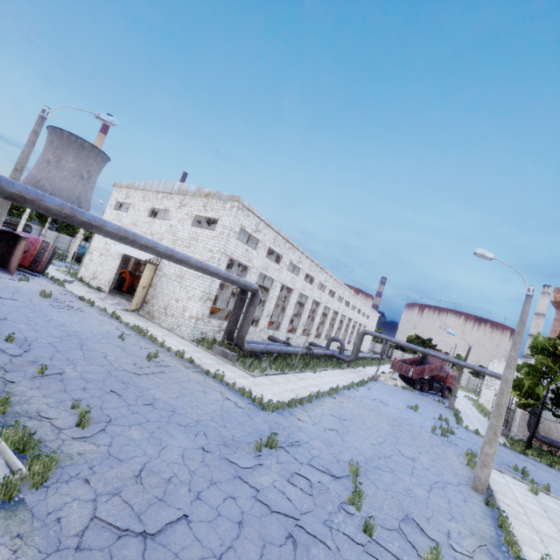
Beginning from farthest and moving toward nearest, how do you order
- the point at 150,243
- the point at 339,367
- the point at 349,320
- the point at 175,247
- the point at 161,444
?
the point at 349,320
the point at 339,367
the point at 175,247
the point at 150,243
the point at 161,444

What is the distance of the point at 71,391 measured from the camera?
8477 millimetres

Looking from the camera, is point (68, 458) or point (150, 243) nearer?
point (68, 458)

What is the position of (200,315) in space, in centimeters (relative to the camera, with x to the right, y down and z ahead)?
(-597, 267, 2109)

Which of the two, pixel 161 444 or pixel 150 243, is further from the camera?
pixel 150 243

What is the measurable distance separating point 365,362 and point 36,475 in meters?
47.1

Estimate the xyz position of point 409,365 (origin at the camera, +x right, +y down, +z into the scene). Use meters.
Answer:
(18.29, 12.09, 39.69)

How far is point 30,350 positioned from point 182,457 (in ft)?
24.6

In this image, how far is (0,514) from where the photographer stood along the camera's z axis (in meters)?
4.39

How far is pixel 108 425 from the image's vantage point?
7.48m

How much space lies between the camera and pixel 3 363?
8711 mm

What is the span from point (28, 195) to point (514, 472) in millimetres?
25843

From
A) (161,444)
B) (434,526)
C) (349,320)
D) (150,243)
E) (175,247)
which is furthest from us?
(349,320)

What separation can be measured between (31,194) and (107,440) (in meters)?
7.23

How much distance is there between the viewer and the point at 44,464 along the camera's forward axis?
5.21 metres

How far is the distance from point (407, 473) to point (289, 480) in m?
6.00

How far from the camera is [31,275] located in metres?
24.1

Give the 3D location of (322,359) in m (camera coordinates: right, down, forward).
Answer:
(4.96, 9.26, 32.75)

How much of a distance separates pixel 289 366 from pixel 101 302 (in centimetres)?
1626

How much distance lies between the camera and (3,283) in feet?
60.1

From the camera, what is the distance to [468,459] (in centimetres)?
1488

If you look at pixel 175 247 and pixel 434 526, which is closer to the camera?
pixel 434 526

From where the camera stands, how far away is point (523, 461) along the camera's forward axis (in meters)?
19.2
